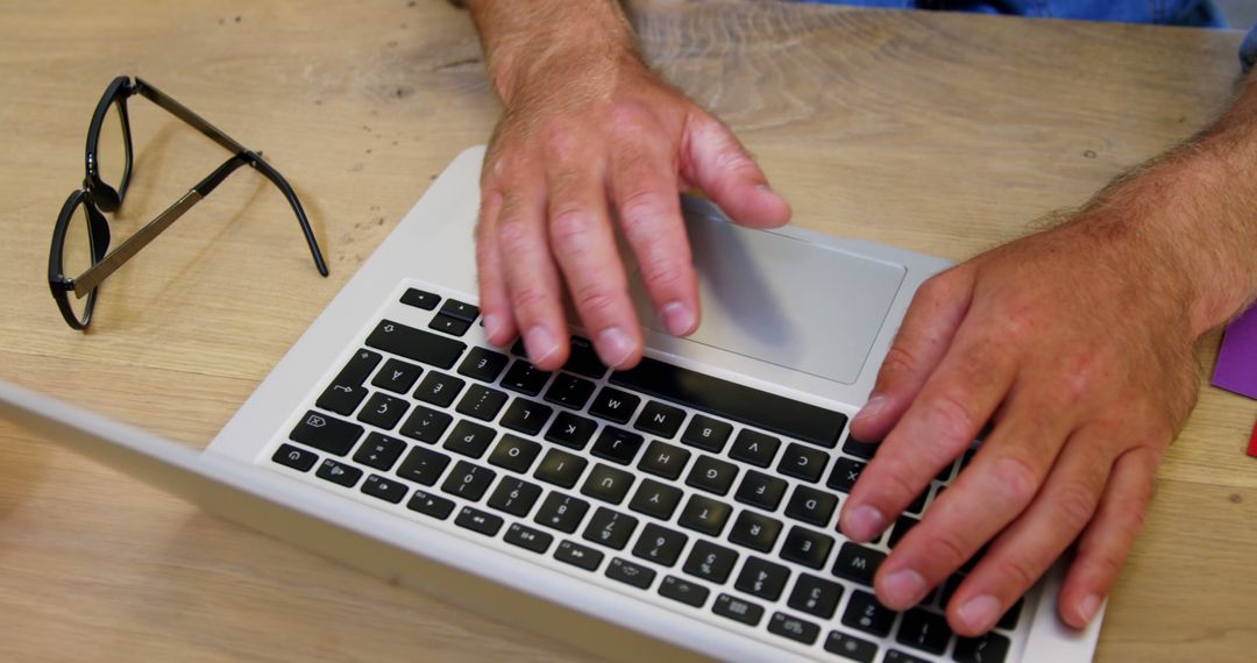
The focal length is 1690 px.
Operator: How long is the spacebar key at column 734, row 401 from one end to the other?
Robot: Approximately 3.5 inches.
